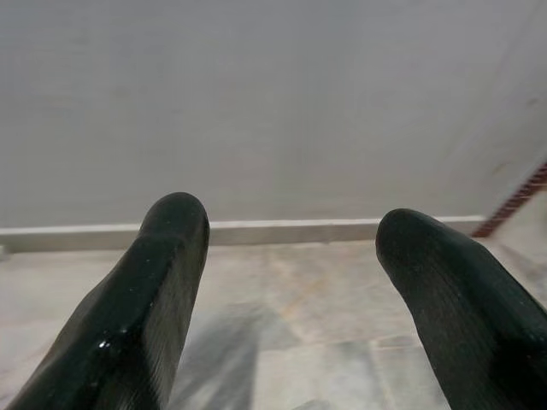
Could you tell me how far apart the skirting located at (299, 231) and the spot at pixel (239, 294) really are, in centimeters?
22.4
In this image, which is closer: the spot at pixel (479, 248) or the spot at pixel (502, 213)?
spot at pixel (479, 248)
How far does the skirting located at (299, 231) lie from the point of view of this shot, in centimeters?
92.0
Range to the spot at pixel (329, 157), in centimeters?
76.4
